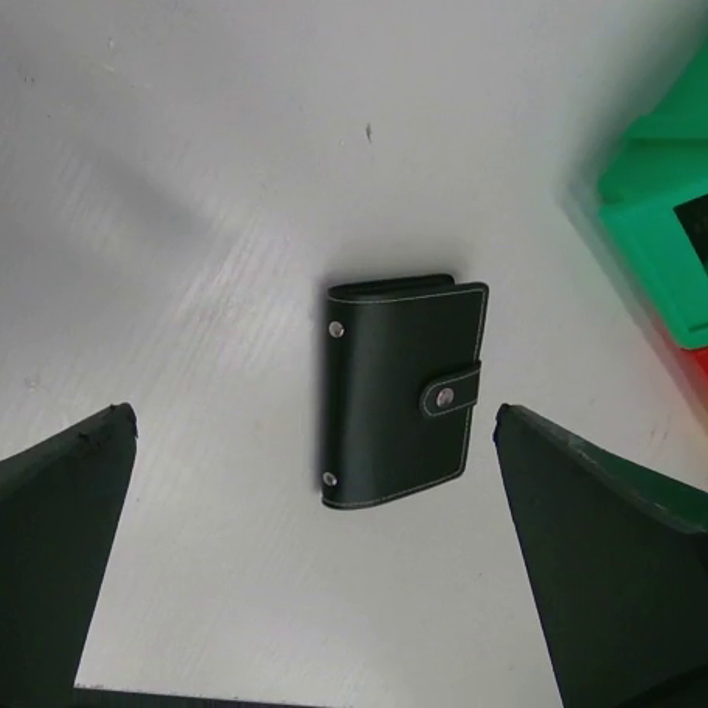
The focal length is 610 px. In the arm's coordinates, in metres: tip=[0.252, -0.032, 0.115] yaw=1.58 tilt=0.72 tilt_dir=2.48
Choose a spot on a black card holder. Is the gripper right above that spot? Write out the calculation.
Black card holder: pixel (404, 336)
Spot straight below the gripper: (184, 308)
Gap right in the picture ≈ 0.090 m
Gap up in the picture ≈ -0.020 m
Picture right, in the arm's axes = (cos(yaw), sin(yaw)) = (cos(1.58), sin(1.58)) = (-0.009, 1.000)
Picture up, in the arm's axes = (-sin(yaw), cos(yaw)) = (-1.000, -0.009)
Move = gap right × picture right + gap up × picture up = 0.090 × (-0.009, 1.000) + (-0.020) × (-1.000, -0.009) = (0.019, 0.090) m
New position = tip + move = (0.252, -0.032) + (0.019, 0.090) = (0.271, 0.058) m
Length of the move = √(0.019² + 0.090²) = 0.092 m
Lined up (within 0.02 m)? 0.092 ≥ 0.02, so no
